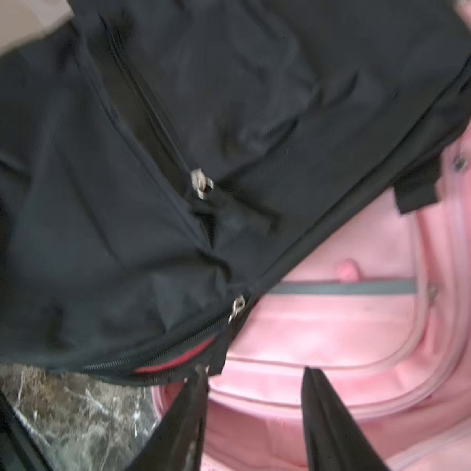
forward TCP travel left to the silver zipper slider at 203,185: 13 centimetres.
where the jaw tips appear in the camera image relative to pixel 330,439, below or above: Above.
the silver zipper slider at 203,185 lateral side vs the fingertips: Left.
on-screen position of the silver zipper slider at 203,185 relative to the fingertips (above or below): Above.
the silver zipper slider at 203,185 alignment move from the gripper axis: 4 centimetres left; 3 centimetres up.
